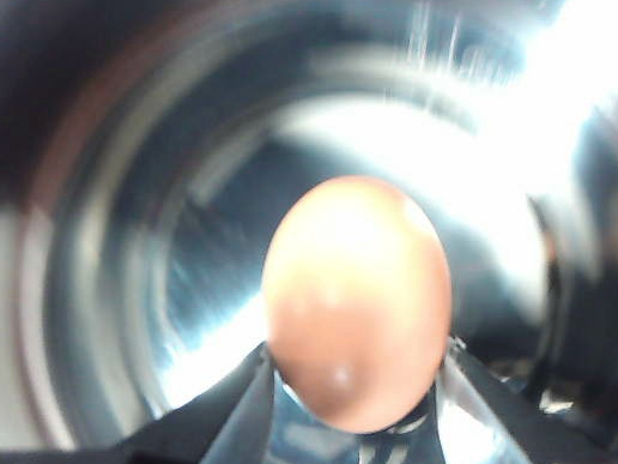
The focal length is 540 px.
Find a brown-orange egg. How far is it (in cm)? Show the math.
Location: (356, 285)
Edge pixels: (343, 178), (373, 430)
Size in pixels = √((373 − 343)² + (430 − 178)²) = 254 px
Physical size ≈ 5.2 cm
Depth = focal length × physical size / size in pixels = 540 × 5.2 / 254 = 11.1 cm
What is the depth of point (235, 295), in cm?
17.4
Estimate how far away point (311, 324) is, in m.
0.102
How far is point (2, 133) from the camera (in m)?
0.131
